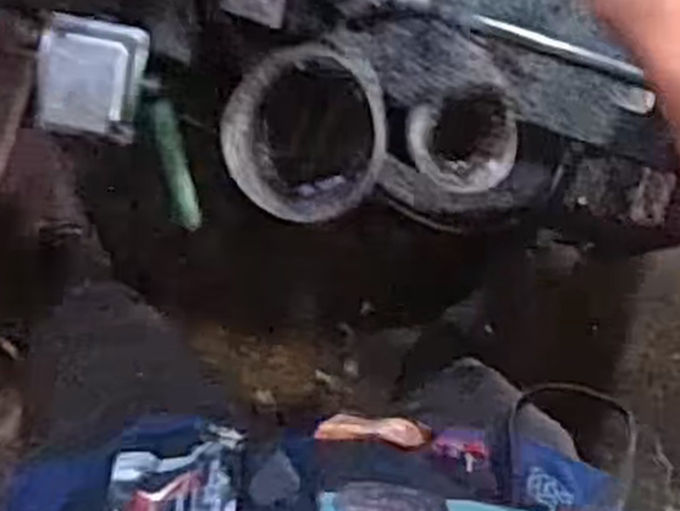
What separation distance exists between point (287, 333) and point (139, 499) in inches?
34.70

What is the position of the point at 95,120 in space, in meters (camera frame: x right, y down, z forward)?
(-0.180, -0.102, 0.732)

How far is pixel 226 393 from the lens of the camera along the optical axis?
1.42m

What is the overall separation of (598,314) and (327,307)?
1.288ft

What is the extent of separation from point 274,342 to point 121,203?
29.2cm

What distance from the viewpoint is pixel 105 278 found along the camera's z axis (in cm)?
136.6

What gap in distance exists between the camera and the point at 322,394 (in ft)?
4.71

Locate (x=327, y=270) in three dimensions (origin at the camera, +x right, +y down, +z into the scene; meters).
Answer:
(-0.015, 0.020, 1.408)

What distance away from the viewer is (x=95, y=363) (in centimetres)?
136.5

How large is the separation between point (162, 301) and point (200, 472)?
0.86 metres

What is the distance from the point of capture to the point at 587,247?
1356 mm

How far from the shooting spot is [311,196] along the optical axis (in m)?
0.73

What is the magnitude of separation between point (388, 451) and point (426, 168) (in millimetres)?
238

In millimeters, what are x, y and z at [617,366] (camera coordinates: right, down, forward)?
(397, 158, 1353)

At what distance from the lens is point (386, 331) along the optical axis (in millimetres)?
1422

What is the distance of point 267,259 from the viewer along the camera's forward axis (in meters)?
1.41

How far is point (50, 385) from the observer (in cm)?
133.3
